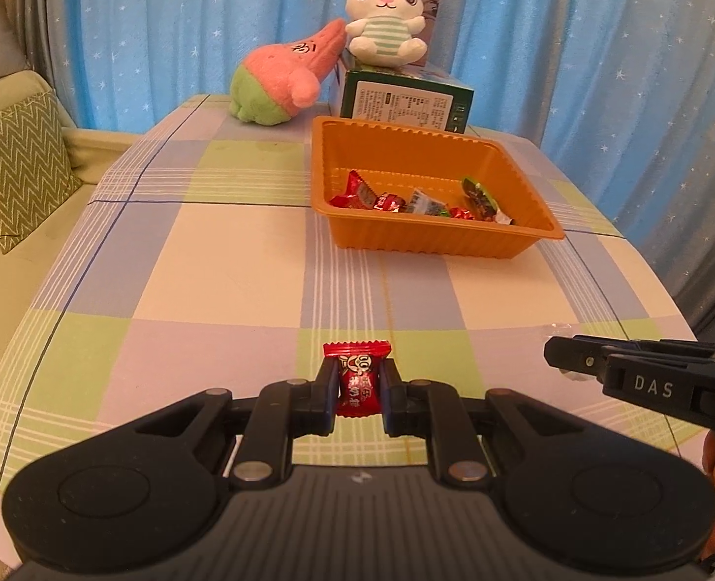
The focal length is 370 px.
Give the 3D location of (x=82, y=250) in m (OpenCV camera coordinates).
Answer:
(-0.294, -0.040, 0.309)

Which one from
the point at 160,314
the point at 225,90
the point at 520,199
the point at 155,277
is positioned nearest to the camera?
the point at 160,314

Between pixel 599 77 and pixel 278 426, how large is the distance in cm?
104.0

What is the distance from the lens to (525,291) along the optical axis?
1.224ft

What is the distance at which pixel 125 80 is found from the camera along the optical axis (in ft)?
2.877

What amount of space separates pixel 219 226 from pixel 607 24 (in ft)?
3.174

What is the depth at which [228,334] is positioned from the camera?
280mm

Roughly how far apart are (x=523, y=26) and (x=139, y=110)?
1177mm

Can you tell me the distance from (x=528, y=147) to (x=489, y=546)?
857 mm

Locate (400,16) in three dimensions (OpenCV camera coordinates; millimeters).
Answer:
(64, -414, 440)

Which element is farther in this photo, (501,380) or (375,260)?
(375,260)

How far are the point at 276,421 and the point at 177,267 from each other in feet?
0.948

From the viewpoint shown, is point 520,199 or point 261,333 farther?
point 520,199

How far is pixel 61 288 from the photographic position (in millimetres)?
270

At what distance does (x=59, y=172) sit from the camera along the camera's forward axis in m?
0.812

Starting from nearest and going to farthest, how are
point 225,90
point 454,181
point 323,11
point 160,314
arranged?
point 160,314, point 454,181, point 323,11, point 225,90

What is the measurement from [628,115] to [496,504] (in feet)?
3.349

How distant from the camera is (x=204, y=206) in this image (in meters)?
0.389

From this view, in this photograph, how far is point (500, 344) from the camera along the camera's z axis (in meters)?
0.316

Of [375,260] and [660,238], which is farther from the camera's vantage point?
[660,238]

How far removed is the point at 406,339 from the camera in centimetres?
30.6

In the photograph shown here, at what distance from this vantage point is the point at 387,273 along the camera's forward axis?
35.8 cm

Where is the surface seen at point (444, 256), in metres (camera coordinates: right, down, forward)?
(0.094, -0.036, 0.391)
